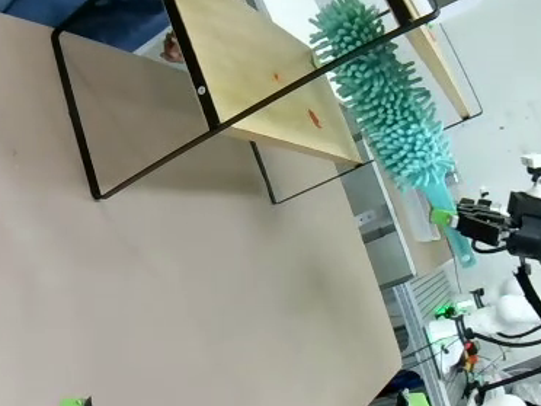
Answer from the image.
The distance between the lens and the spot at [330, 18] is six hundred thirty-five millimetres.
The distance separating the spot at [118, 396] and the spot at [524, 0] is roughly four thousand twenty-five millimetres.
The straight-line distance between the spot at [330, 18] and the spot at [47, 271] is four hundred forty-nine millimetres.
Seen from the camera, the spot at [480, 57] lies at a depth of three thousand five hundred ninety-nine millimetres.
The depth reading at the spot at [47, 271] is four hundred thirty millimetres.
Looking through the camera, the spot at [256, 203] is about eight hundred sixty millimetres away.
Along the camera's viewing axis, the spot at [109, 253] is five hundred thirteen millimetres out.
